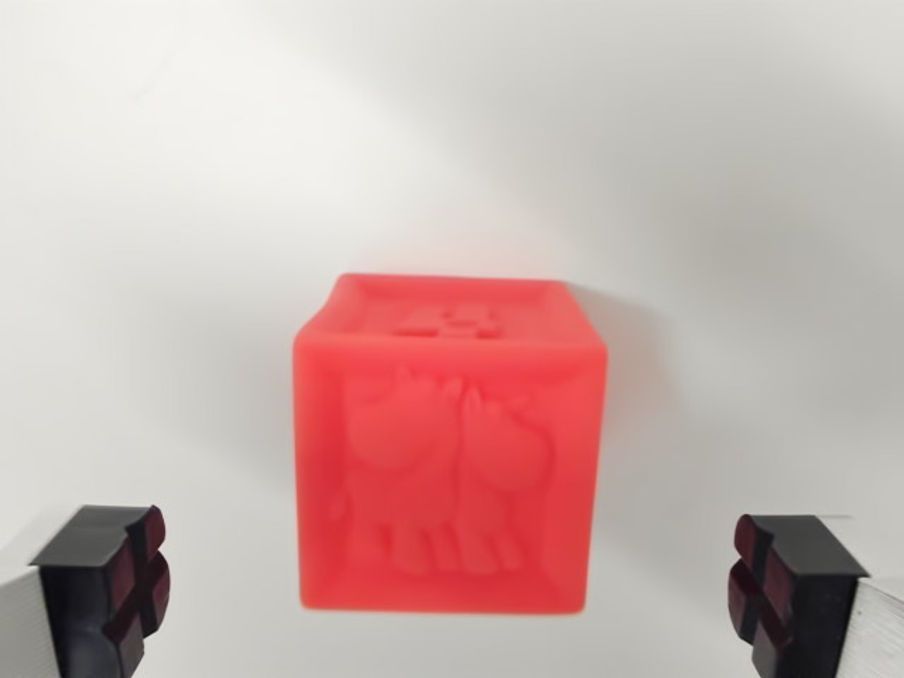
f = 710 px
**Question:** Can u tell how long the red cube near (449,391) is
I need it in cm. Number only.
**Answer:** 7.5

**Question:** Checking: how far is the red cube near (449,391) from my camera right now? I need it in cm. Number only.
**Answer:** 12.4

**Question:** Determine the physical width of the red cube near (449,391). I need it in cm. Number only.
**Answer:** 5.3

